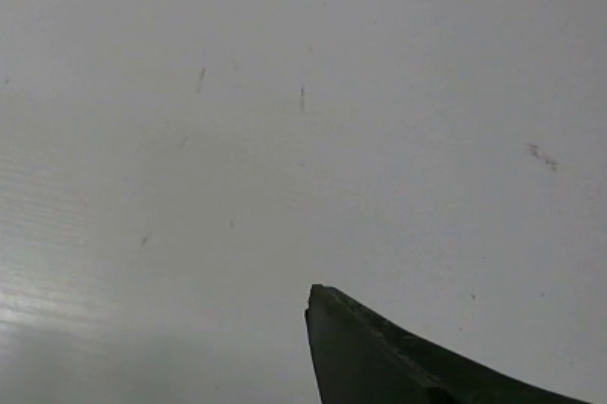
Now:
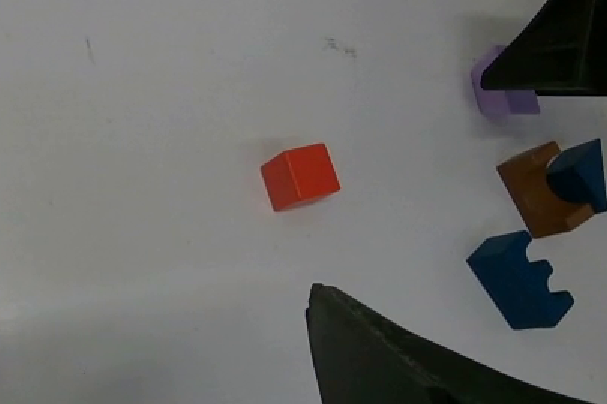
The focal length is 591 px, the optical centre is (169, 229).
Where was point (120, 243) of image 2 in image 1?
[282, 279]
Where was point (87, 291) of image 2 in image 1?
[241, 312]
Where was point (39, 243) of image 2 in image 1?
[212, 256]
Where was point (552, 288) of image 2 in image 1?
out of view
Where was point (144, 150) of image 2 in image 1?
[327, 201]
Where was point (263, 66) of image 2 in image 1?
[459, 154]
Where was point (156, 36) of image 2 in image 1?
[366, 101]
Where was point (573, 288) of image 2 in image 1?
out of view
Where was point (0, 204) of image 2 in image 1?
[188, 212]
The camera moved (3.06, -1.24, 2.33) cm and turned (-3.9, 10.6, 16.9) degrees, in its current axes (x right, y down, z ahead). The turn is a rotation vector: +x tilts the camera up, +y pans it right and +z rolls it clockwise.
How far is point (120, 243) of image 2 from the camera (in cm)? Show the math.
In image 1: (282, 279)
Lens distortion: small
Without the rotation = (282, 279) rotated by (3.9, -10.6, -16.9) degrees = (176, 220)
Shift in x = 176 - 120 = 56 px
Pixels from centre = 176 - 169 = 7 px
Depth = (focal length * move right - pixels from centre * move ahead) / shift = (591 * 3.06 - 7 * 2.33) / 56 = (1808.46 - 16.31) / 56 = 1792.15 / 56 = 32.0 cm
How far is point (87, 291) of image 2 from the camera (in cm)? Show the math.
In image 1: (241, 312)
Lens distortion: small
Without the rotation = (241, 312) rotated by (3.9, -10.6, -16.9) degrees = (148, 263)
Shift in x = 148 - 87 = 61 px
Pixels from centre = 148 - 169 = -21 px
Depth = (focal length * move right - pixels from centre * move ahead) / shift = (591 * 3.06 - (-21) * 2.33) / 61 = (1808.46 - (-48.93)) / 61 = 1857.39 / 61 = 30.4 cm
